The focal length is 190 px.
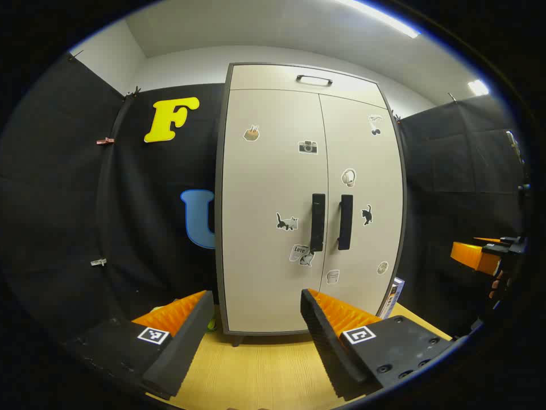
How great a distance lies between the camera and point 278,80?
0.43 m

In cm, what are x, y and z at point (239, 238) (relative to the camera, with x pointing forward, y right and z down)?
(42.1, -7.9, 9.2)

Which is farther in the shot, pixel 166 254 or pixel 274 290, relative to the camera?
pixel 166 254

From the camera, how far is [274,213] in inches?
16.82

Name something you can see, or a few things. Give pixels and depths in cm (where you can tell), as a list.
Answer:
- beige double-door shoe cabinet (269, 187): 42.5 cm
- wooden table (257, 370)
- dark handle (315, 80): 44.6 cm

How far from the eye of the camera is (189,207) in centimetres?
80.1

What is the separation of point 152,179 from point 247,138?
620mm

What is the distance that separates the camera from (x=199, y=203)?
810mm

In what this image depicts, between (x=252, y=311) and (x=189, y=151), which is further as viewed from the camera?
(x=189, y=151)

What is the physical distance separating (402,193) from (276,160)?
1.330ft

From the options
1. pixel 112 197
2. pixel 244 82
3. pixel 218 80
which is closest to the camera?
pixel 244 82

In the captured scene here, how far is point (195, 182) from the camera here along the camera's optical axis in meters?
0.81

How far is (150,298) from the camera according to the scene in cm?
74.2

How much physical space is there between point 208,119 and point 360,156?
76.8 cm

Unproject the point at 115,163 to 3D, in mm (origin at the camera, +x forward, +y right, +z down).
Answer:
(653, -805, -254)

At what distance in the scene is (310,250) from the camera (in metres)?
0.41

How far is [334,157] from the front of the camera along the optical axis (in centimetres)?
44.2

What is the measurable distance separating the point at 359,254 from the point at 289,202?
0.846 ft
